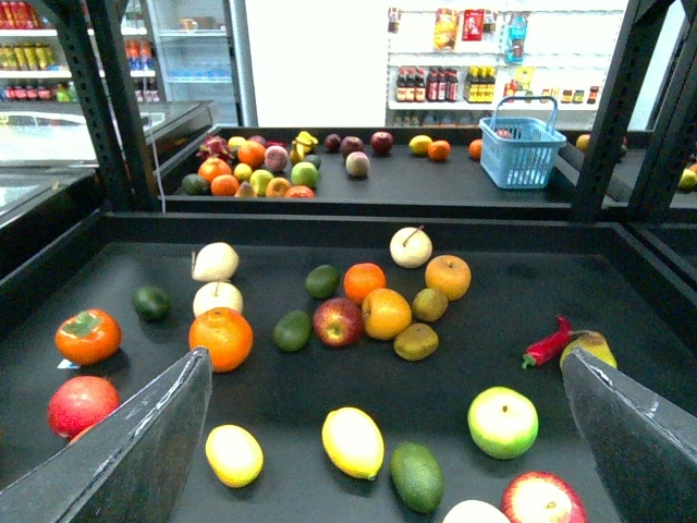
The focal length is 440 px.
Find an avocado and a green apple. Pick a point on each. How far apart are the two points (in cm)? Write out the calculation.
Avocado: at (416, 476), depth ≈ 48.0 cm
Green apple: at (502, 422), depth ≈ 52.2 cm
Offset in the image plane ≈ 12.0 cm
Depth offset = 52.2 - 48.0 = 4.2 cm
Total distance = √(offset in the image plane² + depth offset²) = √(12.0² + 4.2²) = 12.7 cm
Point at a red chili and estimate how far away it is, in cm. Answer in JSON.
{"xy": [547, 343], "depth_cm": 68.8}
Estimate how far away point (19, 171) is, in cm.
101.4
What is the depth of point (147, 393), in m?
0.079
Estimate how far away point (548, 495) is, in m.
0.438
